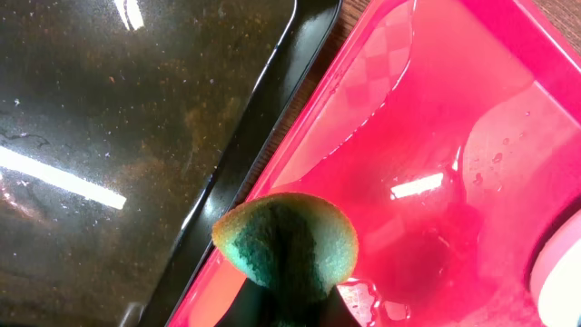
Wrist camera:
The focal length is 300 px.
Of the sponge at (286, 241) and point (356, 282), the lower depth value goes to the sponge at (286, 241).
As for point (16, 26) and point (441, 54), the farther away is point (441, 54).
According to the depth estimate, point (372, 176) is 18cm from the camera.
